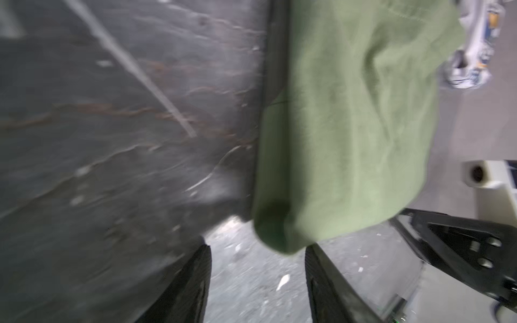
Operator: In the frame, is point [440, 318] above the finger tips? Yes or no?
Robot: no
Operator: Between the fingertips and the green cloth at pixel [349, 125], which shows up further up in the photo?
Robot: the green cloth at pixel [349, 125]
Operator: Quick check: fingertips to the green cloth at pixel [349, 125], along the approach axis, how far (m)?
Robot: 0.026
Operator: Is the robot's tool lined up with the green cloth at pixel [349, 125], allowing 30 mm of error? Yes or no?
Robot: no
